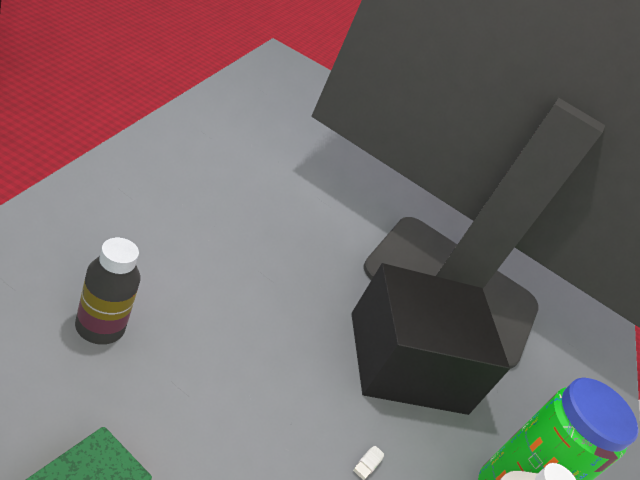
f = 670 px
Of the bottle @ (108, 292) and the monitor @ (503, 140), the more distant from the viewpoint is the monitor.
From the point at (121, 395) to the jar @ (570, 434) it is 37.7 cm.
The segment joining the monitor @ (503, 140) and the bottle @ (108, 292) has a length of 45.3 cm.
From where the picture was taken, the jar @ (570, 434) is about 54.5 cm away.
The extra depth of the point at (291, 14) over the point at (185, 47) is 66.1 cm.
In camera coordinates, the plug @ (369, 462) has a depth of 60.5 cm.
